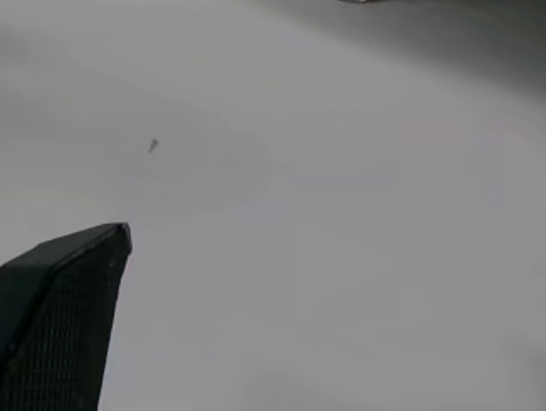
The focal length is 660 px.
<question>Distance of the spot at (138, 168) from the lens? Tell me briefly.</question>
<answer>That's 253 mm.</answer>
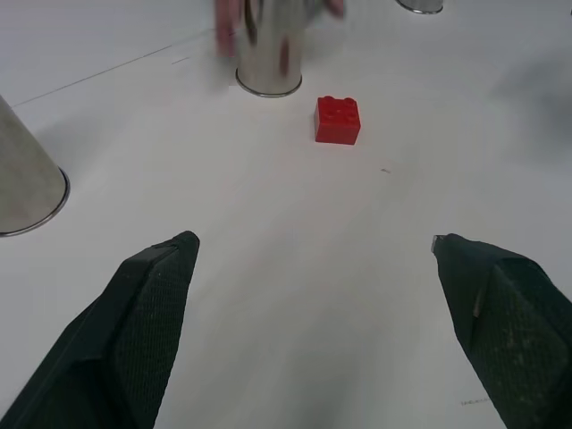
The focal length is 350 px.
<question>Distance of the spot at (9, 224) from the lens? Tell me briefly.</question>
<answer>That's 207 mm.</answer>
